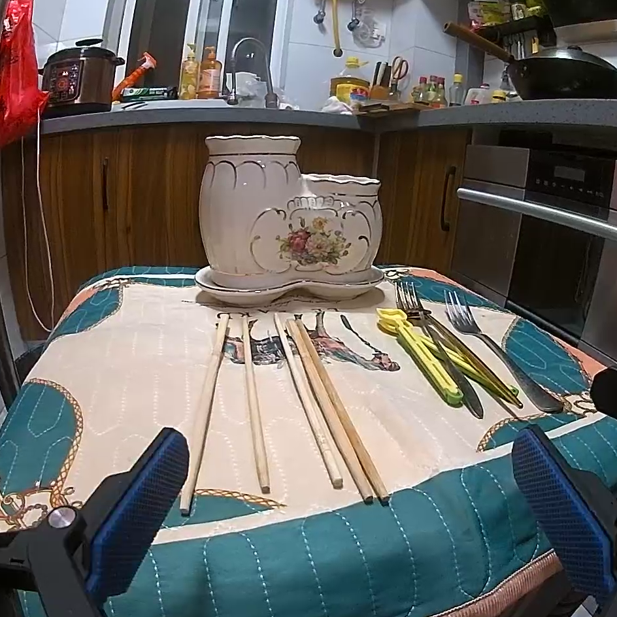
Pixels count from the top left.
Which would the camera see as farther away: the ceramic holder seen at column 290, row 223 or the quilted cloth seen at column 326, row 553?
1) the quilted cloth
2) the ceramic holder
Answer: 2
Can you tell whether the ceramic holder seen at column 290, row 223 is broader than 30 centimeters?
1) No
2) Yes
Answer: 1
